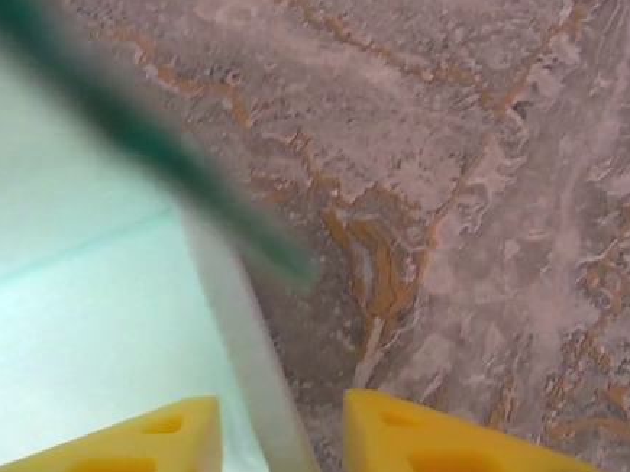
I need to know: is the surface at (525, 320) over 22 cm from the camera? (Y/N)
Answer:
N.
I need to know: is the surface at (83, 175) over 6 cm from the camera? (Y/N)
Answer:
Y.
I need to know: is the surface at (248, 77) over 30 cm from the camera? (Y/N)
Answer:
N.
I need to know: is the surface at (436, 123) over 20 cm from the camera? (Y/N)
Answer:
N.
